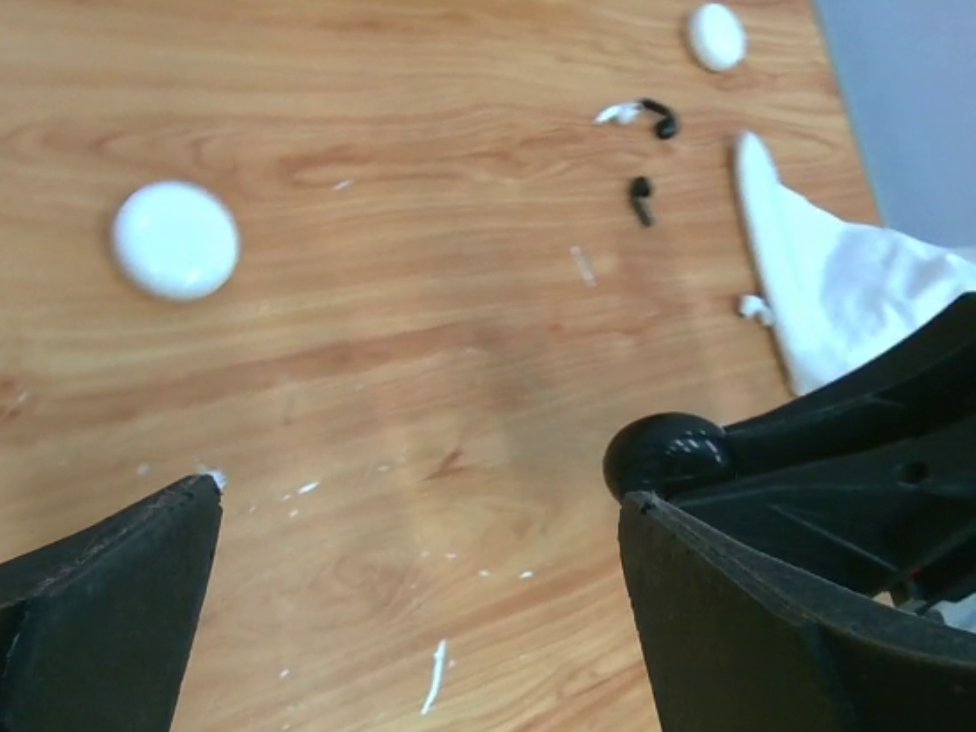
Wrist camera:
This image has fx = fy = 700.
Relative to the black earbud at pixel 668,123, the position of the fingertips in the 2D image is lower.
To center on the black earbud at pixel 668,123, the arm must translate right.
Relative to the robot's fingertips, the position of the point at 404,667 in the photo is lower.
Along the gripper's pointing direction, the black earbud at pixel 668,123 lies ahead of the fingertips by 0.38 m.
